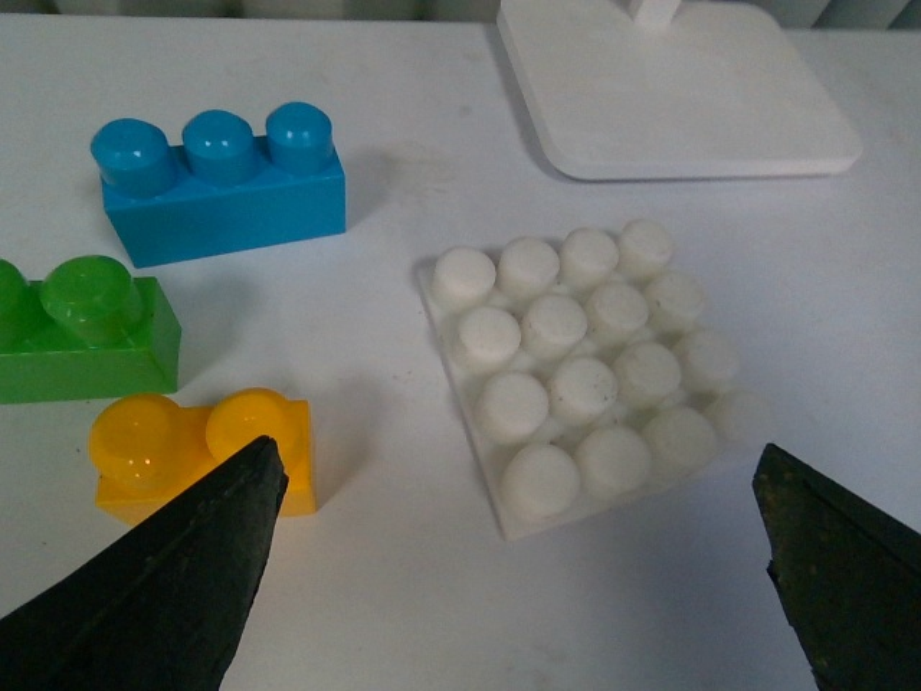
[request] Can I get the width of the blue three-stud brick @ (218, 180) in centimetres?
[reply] 6.2
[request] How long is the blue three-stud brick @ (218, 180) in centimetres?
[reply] 9.5
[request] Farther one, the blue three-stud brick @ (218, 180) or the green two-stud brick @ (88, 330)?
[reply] blue three-stud brick
